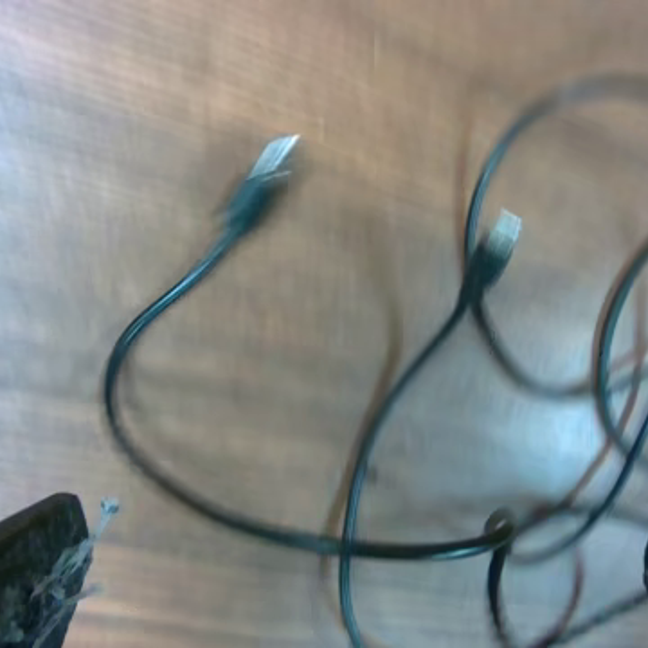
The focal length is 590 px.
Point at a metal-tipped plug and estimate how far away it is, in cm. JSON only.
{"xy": [263, 182], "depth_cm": 17.9}
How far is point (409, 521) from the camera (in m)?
0.204
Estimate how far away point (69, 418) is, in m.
0.162
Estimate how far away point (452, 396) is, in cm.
20.8
